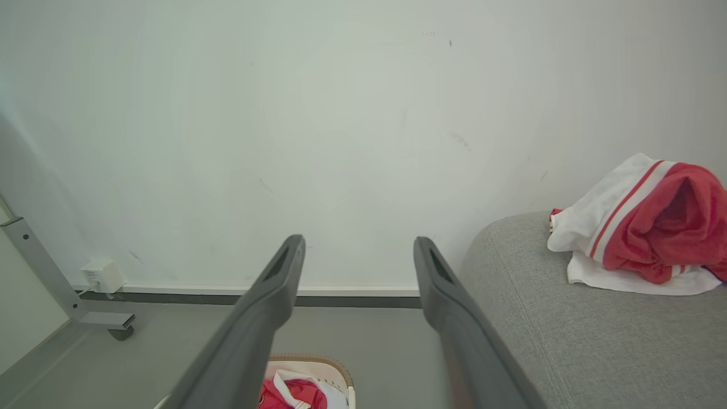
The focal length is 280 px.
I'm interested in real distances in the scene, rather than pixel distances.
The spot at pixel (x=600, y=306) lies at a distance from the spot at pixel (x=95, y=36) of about 929 mm.
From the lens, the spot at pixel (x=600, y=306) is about 252 mm away.
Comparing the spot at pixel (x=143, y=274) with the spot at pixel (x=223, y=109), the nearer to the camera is the spot at pixel (x=223, y=109).
